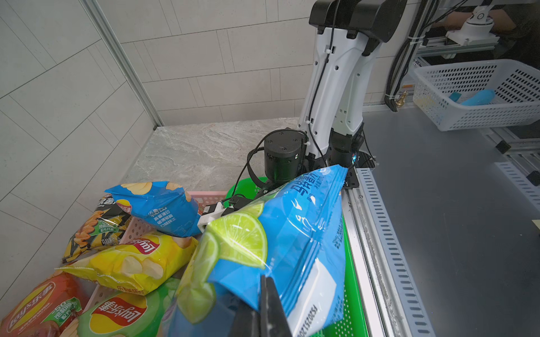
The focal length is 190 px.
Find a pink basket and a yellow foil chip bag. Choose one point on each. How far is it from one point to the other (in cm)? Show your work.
Pink basket: at (207, 198), depth: about 49.7 cm
Yellow foil chip bag: at (132, 267), depth: about 31.7 cm
Offset across the image: about 11.3 cm
Depth offset = 49.7 - 31.7 = 18.0 cm
Straight-line distance = sqrt(offset across the image^2 + depth offset^2) = sqrt(11.3^2 + 18.0^2) = 21.3 cm
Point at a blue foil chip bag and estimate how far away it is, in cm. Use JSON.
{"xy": [158, 201], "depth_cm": 37.3}
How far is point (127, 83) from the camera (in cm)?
70.2
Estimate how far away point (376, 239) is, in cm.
44.5
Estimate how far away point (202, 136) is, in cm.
77.3
